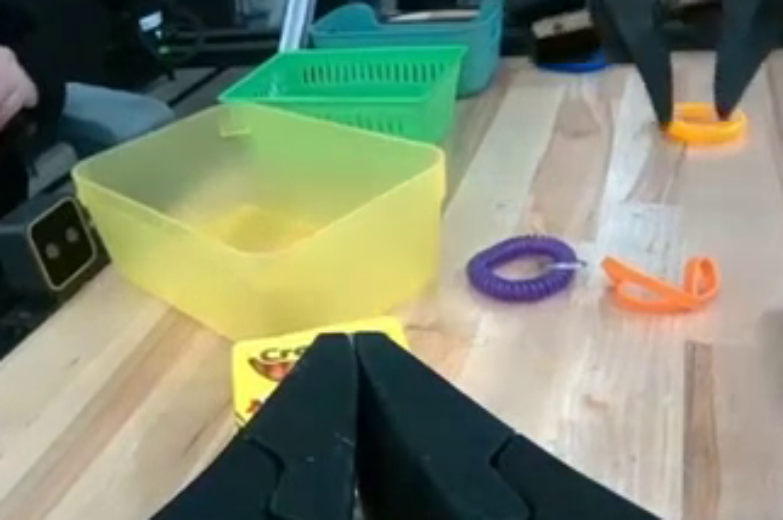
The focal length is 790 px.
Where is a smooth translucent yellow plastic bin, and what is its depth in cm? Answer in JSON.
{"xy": [263, 207], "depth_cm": 50.9}
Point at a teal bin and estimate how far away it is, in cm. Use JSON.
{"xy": [351, 27], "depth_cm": 72.3}
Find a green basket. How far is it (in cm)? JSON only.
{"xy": [373, 103], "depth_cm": 50.4}
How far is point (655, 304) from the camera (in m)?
0.360
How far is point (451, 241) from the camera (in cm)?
44.3
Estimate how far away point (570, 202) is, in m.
0.461
